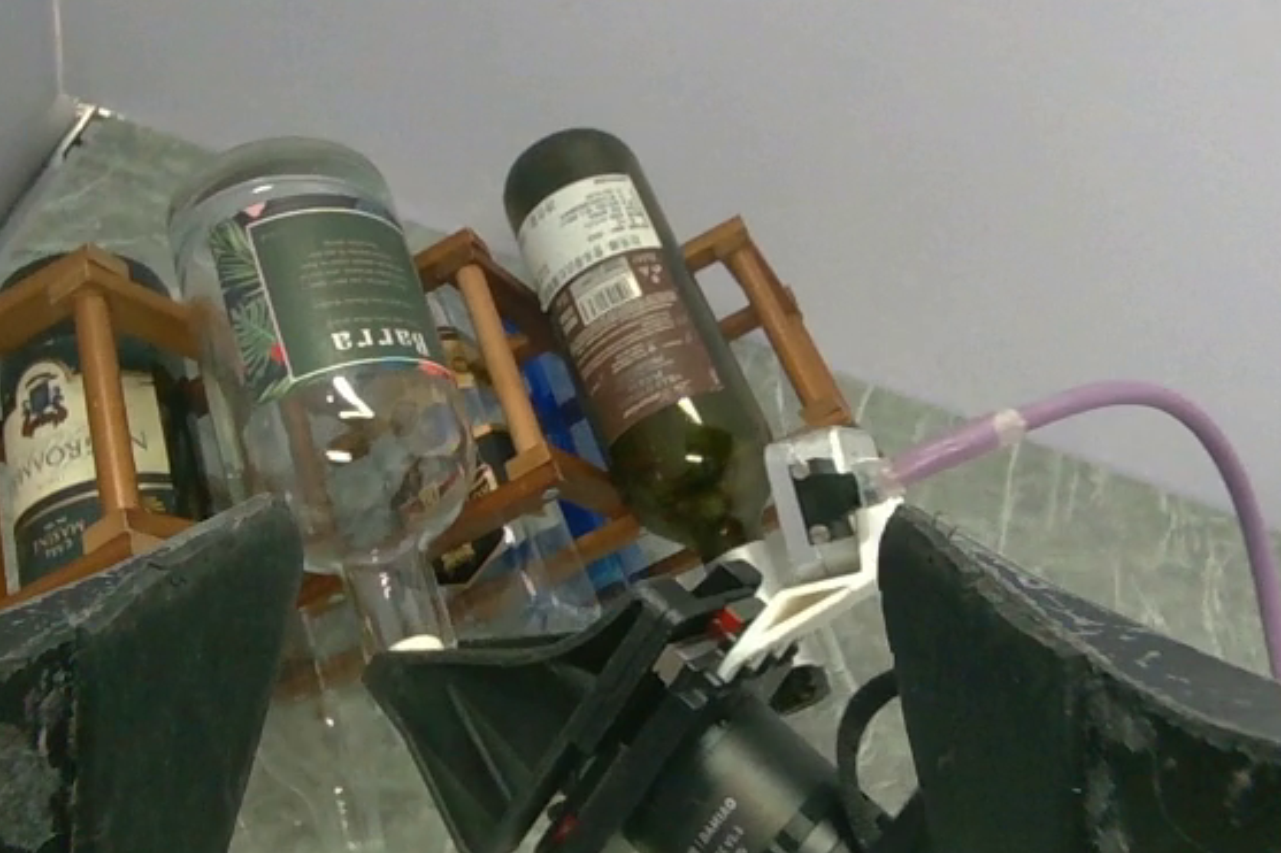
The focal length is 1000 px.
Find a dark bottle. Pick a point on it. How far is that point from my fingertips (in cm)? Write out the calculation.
Where the fingertips would meet: at (586, 511), depth ≈ 14.9 cm
Dark bottle: at (668, 394), depth ≈ 42.7 cm
Ahead = object depth - fingertip depth = 42.7 - 14.9 = 27.8 cm
Right of the fingertips ≈ 2.3 cm
Down from the fingertips ≈ -1.8 cm
Distance = √(ahead² + right² + down²) = √(27.8² + 2.3² + (-1.8)²) = 28.0 cm
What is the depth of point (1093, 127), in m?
0.641
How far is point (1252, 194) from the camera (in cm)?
66.4
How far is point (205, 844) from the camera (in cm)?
11.2
